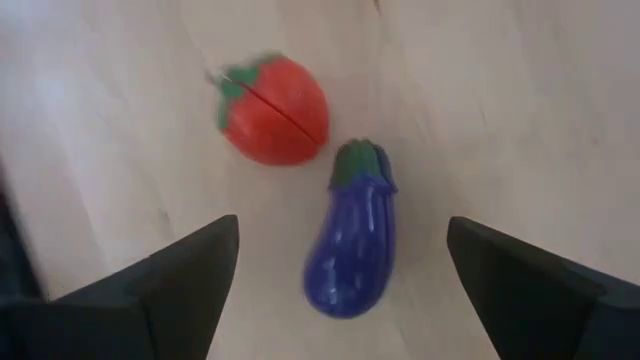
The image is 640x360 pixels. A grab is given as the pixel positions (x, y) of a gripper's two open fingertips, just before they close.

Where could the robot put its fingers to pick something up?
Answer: [[262, 187], [307, 46]]

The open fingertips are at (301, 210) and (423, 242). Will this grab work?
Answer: Yes

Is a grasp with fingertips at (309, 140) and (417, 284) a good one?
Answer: No

